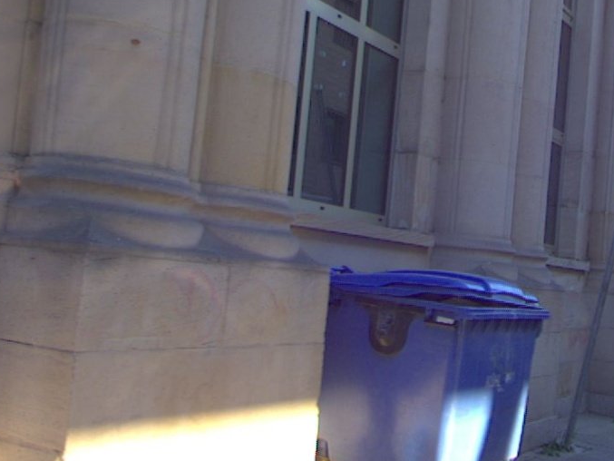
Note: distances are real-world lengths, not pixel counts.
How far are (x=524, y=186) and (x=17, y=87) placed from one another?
4.52 metres

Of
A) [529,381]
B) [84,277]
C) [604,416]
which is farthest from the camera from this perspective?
[604,416]

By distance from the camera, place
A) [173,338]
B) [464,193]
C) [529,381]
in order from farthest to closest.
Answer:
[464,193] > [529,381] > [173,338]

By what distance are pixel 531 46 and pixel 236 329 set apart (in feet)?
14.0

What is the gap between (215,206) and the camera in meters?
4.23

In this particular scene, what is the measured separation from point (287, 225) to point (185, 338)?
2.74 feet

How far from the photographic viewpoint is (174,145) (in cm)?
382

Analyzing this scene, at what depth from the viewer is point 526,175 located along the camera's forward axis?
23.7ft

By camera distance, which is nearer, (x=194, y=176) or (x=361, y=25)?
(x=194, y=176)

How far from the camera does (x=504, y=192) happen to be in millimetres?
6702

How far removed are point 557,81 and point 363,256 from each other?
2708 millimetres

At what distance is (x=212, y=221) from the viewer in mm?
4174

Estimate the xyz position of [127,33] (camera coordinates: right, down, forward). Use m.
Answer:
(-0.70, -0.75, 3.69)

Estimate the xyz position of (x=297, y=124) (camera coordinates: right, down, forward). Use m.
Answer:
(-0.04, -0.51, 4.52)

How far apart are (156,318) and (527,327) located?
2.43m

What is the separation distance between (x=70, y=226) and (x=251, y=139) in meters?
1.05

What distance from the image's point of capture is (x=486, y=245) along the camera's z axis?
6.63 metres

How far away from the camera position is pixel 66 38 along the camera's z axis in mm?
3696

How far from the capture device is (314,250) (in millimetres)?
5449

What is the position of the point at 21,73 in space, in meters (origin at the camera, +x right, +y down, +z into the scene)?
(-1.15, -0.62, 3.84)

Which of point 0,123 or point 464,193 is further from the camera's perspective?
point 464,193

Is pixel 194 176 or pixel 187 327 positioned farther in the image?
pixel 194 176

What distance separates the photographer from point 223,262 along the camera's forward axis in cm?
410
